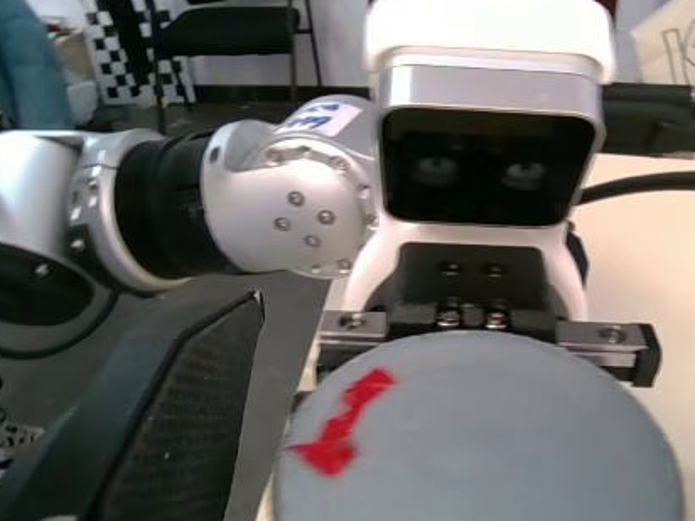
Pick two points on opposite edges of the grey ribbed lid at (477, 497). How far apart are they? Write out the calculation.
Actual size ~ 4.6 cm
Edge pixels: (274, 497), (682, 497)
Size in pixels = 682 - 274 = 408 px
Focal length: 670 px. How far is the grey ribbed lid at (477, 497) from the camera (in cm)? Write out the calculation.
Distance = focal length * actual size / size in pixels = 670 * 4.6 / 408 = 7.6 cm
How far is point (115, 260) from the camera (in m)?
0.26
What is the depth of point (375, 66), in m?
0.13
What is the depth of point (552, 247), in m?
0.17
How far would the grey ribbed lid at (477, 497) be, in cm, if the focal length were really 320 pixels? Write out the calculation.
Distance = focal length * actual size / size in pixels = 320 * 4.6 / 408 = 3.6 cm
